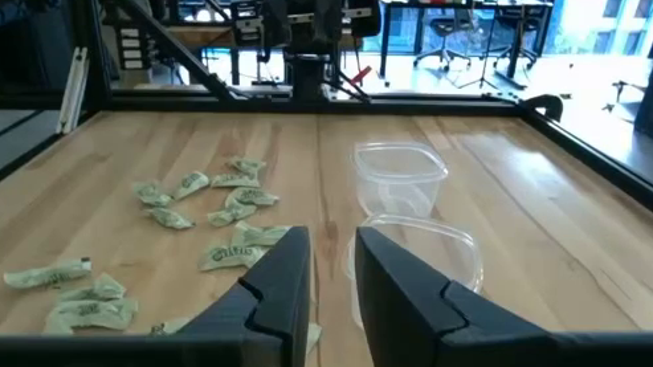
Prompt: If the image centre were the origin and the x-axis pointed left, would the green-and-white packet at 69,270's x value be negative or positive?
Response: positive

Prompt: If the robot shifts sideways to the camera's right, does it go toward or away from the small wrapper at 168,219?
Response: away from

Prompt: A curtain drawn sideways across the camera's view hides the small wrapper at 168,219 sooner than the green-and-white packet at 69,270. Was it drawn from the right or left?
Response: right

